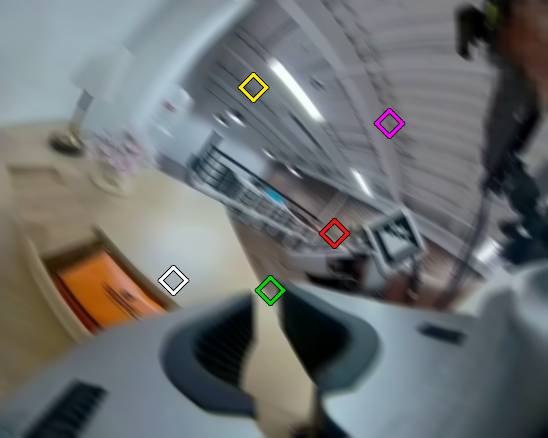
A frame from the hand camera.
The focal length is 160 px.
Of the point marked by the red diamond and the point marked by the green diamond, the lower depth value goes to the point marked by the green diamond.
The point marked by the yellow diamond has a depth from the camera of 3.47 m.
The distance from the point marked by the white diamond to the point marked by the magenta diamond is 3.28 m.
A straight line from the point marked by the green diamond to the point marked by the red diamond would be 3.26 m long.
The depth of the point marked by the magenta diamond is 2.11 m.
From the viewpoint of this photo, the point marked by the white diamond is 0.30 m away.
